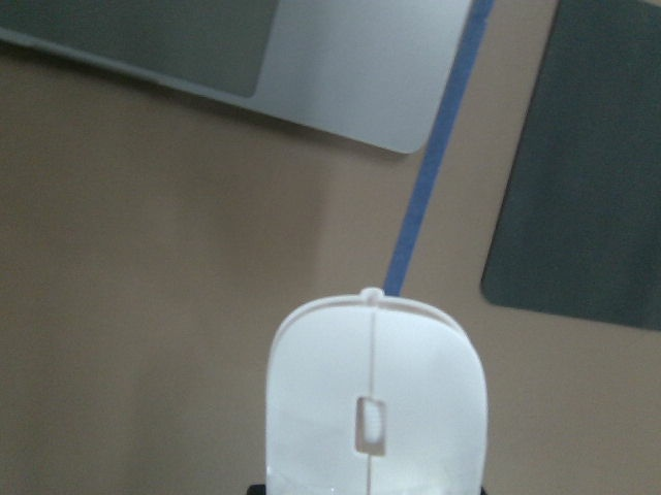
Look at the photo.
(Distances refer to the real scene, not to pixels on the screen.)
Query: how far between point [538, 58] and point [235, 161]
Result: About 159 mm.
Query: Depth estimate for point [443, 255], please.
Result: About 252 mm.
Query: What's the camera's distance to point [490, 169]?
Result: About 246 mm.
